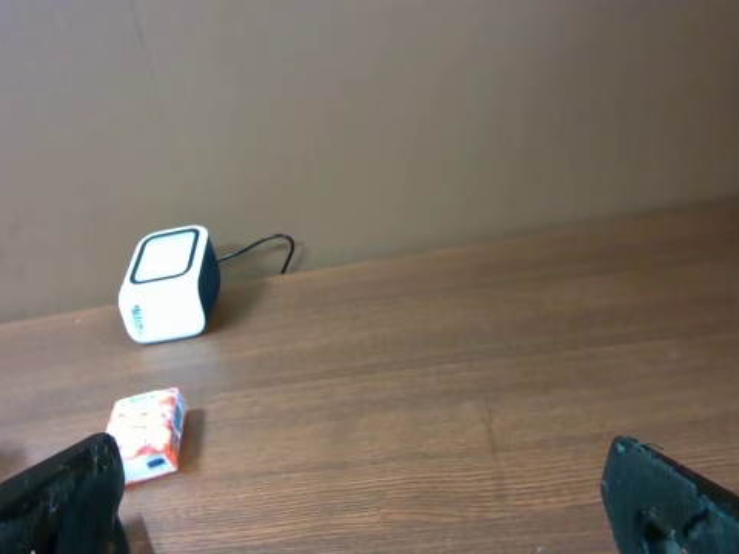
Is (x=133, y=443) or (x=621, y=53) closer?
(x=133, y=443)

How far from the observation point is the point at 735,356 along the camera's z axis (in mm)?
363

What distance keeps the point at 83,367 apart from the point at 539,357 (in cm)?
45.8

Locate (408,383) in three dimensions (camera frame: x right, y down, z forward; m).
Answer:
(0.031, 0.086, 0.403)

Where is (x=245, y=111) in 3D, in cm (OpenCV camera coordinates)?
(-14.4, -19.2, 57.4)

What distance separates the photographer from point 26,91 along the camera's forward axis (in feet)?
1.837

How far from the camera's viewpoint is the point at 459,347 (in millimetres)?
436

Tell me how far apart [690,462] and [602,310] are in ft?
0.567

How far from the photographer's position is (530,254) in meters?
0.565

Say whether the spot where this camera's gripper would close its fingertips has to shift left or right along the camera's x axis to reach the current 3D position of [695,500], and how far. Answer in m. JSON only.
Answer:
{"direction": "right", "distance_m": 0.047}

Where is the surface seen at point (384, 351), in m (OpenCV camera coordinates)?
(0.013, 0.067, 0.449)

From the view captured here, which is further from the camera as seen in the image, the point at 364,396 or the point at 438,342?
the point at 438,342

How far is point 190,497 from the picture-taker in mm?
335

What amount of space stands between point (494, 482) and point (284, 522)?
0.131m

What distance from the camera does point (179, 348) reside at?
523 millimetres

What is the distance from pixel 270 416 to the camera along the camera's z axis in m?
0.398

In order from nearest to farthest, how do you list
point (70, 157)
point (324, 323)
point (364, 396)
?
point (364, 396)
point (324, 323)
point (70, 157)

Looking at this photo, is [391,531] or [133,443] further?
[133,443]

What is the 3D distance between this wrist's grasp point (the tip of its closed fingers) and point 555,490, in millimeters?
243

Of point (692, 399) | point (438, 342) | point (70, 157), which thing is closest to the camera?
point (692, 399)

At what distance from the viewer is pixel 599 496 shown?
28.3 cm

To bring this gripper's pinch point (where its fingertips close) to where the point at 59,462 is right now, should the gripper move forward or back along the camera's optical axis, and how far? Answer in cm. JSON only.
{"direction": "back", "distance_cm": 1.8}

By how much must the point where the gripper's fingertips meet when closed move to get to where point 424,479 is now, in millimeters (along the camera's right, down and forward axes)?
(36, 93, 221)

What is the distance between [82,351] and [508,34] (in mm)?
590

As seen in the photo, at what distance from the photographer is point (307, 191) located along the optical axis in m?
0.616

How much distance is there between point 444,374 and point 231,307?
292mm

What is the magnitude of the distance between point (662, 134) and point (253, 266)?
528 millimetres
